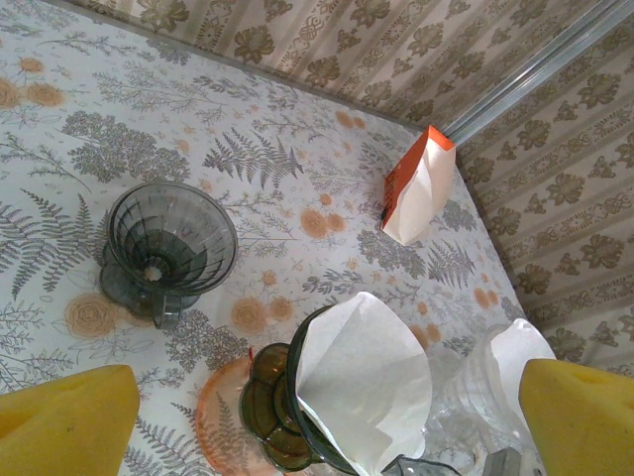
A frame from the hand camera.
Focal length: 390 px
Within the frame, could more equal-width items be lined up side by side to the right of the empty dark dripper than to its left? Yes
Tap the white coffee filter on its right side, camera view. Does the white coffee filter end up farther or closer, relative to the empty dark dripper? Closer
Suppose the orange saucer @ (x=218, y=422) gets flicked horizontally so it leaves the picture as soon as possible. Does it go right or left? Left
